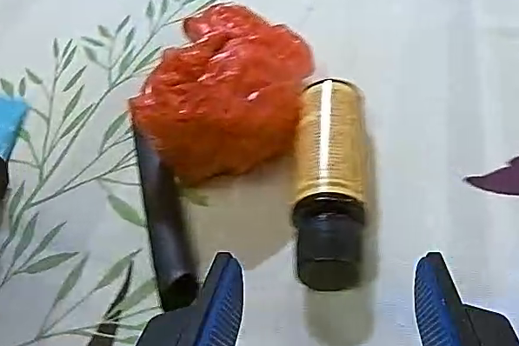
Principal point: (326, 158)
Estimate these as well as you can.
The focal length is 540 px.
Using a camera-centered coordinate system with x right, y forward, z up, where is the gold bottle, in m?
(0.000, 0.158, -0.012)

